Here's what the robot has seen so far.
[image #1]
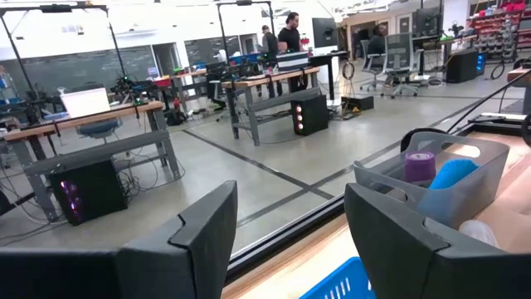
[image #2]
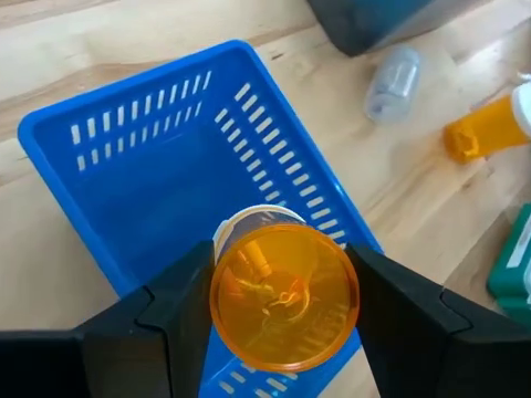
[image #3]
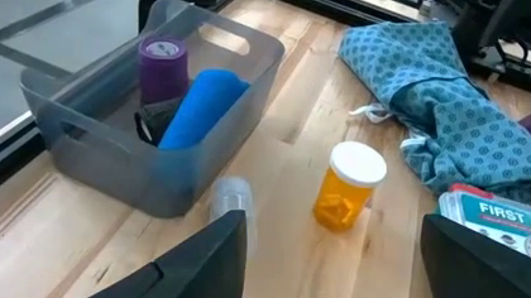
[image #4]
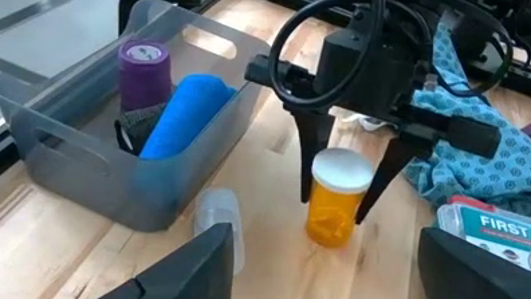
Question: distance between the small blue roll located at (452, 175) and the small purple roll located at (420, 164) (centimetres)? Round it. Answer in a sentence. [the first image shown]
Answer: In the real scene, the small blue roll located at (452, 175) and the small purple roll located at (420, 164) are separated by 8 cm, point to point.

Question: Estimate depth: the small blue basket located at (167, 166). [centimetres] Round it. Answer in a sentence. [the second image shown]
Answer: The small blue basket located at (167, 166) lies at roughly 20 cm from the camera.

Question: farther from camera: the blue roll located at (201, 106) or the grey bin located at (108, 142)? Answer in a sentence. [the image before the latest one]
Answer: Between the blue roll located at (201, 106) and the grey bin located at (108, 142), the one lying at greater depth is the blue roll.

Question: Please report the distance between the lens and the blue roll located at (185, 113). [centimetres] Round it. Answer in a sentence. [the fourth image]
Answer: The depth of the blue roll located at (185, 113) is 33 cm.

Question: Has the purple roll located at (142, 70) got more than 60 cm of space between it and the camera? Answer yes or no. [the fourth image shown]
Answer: no

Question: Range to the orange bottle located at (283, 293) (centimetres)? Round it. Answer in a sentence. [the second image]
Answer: Along the camera's viewing axis, the orange bottle located at (283, 293) is 9 cm out.

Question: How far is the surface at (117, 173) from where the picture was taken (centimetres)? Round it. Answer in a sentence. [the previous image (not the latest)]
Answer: From where the picture was taken, the surface at (117, 173) is about 30 cm away.

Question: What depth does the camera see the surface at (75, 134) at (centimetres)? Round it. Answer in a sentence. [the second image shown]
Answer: Looking through the camera, the surface at (75, 134) is about 15 cm away.

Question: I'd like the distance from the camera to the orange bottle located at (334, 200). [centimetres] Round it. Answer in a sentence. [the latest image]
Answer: The distance from the camera to the orange bottle located at (334, 200) is 31 cm.

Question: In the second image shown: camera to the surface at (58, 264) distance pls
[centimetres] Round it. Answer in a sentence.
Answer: Looking through the camera, the surface at (58, 264) is about 17 cm away.

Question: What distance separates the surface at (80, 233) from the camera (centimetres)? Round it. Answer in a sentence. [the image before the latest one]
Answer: The depth at the surface at (80, 233) is 30 cm.

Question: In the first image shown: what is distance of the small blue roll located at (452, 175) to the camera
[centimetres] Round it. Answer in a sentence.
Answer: Measured from the camera, the small blue roll located at (452, 175) is 35 cm away.

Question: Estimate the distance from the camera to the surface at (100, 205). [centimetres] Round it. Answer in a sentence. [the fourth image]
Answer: Seen from the camera, the surface at (100, 205) lies at a depth of 31 cm.

